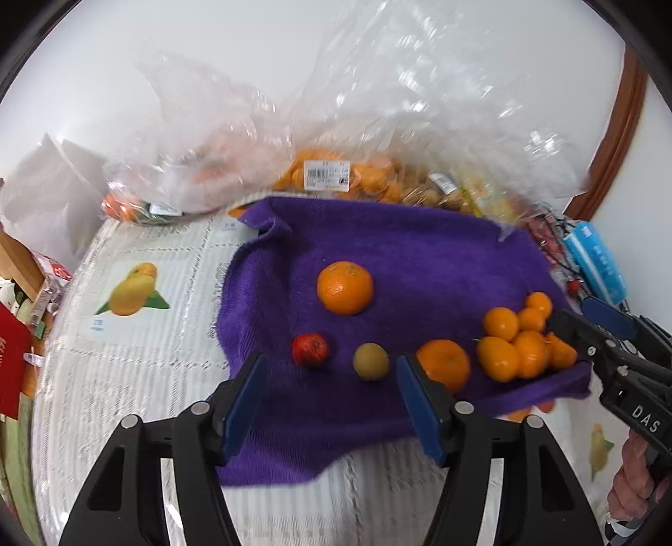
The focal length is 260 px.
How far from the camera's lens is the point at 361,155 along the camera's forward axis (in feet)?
0.86

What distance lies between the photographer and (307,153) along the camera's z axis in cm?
27.6

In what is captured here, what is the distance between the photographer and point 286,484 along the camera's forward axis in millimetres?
126

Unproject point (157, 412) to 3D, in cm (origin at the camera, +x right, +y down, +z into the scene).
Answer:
(-12.5, 8.6, 13.9)

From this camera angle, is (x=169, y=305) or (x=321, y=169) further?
(x=321, y=169)

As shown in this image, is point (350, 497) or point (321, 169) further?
point (321, 169)

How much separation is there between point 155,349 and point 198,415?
0.14 meters

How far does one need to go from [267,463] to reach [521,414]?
8.30 inches

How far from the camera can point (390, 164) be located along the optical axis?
28.5 centimetres

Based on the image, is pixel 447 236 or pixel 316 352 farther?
pixel 447 236

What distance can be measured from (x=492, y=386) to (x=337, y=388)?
0.13 metres

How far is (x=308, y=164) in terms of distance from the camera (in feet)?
0.92

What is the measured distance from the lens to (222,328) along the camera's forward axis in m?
0.16

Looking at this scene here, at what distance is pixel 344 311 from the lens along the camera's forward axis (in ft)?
0.63

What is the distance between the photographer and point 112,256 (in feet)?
0.70

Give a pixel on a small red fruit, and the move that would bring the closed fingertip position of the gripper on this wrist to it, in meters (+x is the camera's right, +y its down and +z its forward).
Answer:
(310,349), offset (-0.014, 0.002, 0.033)

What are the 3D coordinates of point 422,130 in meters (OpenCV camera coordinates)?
(0.095, -0.169, 0.222)

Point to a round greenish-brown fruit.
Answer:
(371, 361)

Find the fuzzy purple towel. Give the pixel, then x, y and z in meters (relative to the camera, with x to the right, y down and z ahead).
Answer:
(420, 260), at (0.091, -0.032, 0.254)

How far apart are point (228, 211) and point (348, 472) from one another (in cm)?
27.8
